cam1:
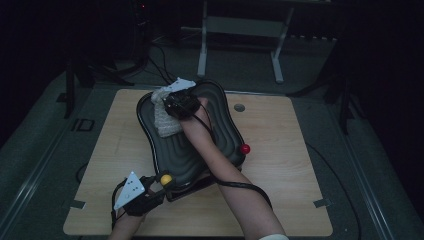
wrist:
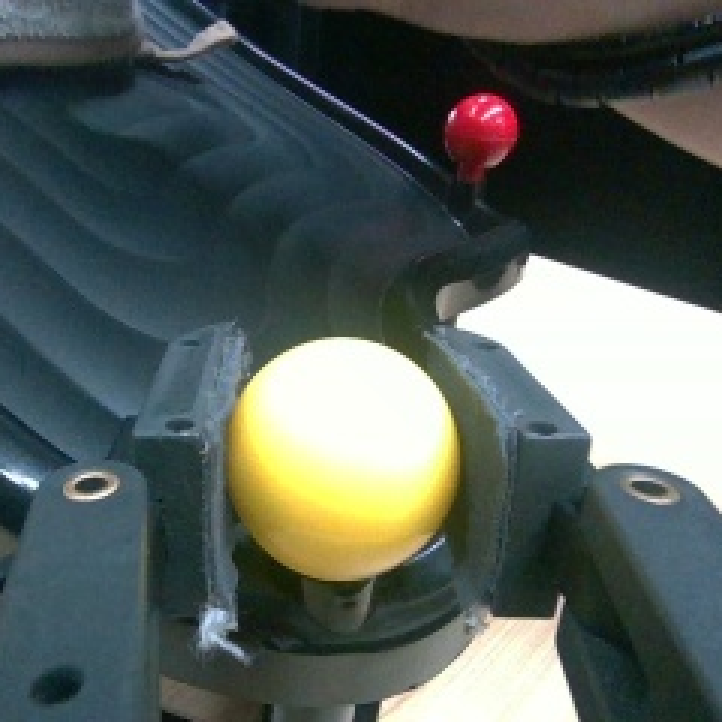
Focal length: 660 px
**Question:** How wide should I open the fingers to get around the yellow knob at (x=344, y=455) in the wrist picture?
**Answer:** About 32 mm

